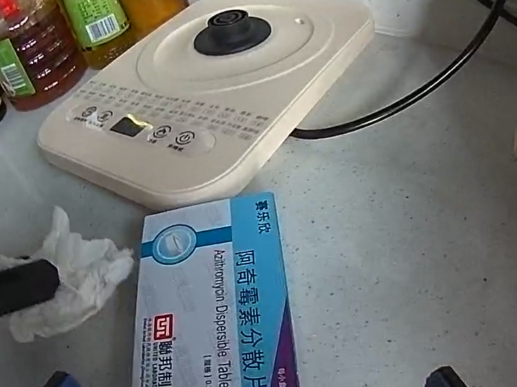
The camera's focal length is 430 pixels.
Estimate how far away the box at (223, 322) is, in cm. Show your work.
True size ≈ 5.9 cm
Endpoints: (134, 334), (290, 314)
Size in the image = √((290 - 134)² + (334 - 314)²) = 157 px
Depth = focal length · true size / size in the image = 430 · 5.9 / 157 = 16.2 cm
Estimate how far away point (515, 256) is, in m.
0.176
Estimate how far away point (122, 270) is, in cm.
19.9
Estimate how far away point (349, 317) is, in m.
0.178
